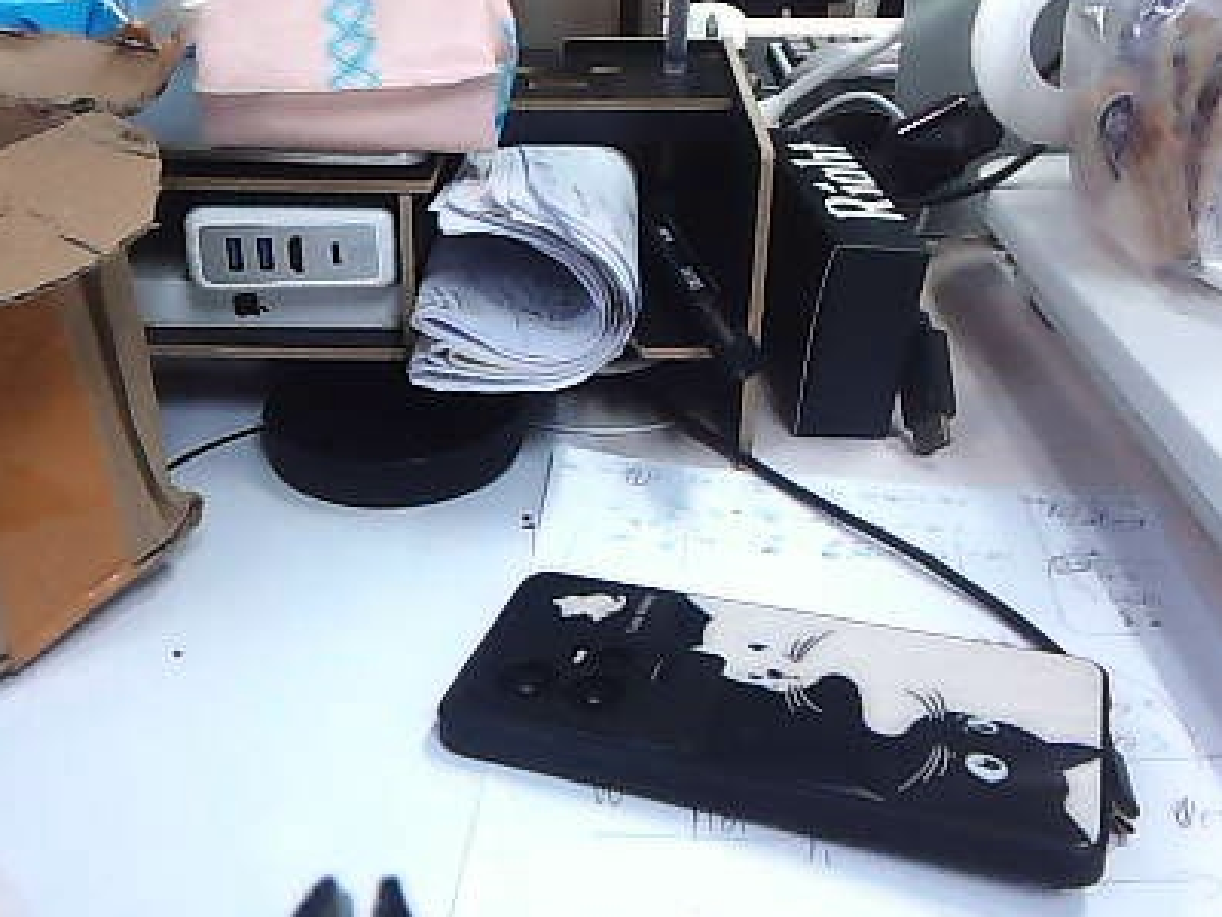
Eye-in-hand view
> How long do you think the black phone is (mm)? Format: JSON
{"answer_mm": 164}
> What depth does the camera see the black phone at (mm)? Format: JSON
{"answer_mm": 349}
